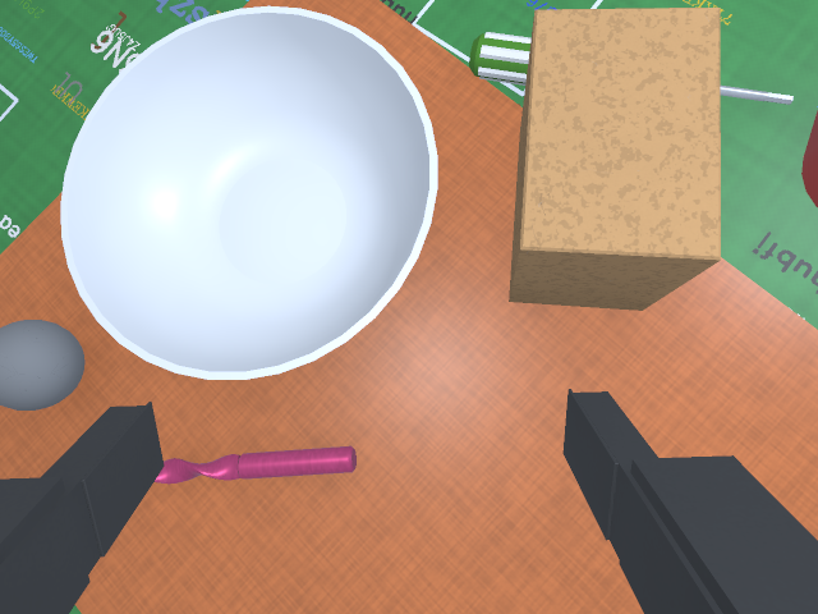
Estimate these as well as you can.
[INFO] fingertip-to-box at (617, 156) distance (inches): 4.2
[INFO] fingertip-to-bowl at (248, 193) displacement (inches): 2.4 to the left, then 1.4 up, then 6.0 forward
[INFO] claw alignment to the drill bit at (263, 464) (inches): 1.9 to the left, then 2.7 down
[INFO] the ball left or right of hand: left
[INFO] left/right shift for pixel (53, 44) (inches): 7.0 to the left
